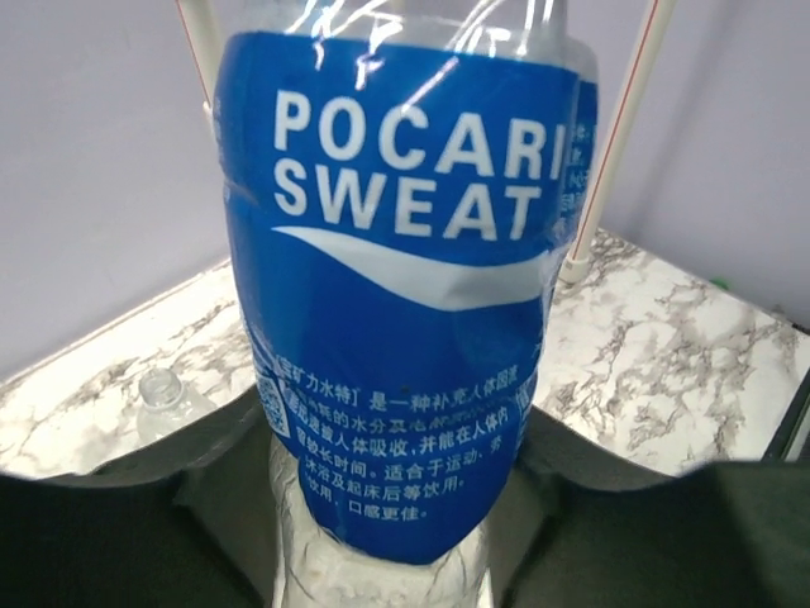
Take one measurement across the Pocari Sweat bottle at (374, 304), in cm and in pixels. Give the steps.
True size ≈ 5.0 cm
Edge pixels: (241, 304), (547, 304)
Size in pixels = 547 − 241 = 306 px
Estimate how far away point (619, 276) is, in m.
0.76
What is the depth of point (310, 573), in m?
0.10
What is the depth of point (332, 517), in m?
0.09
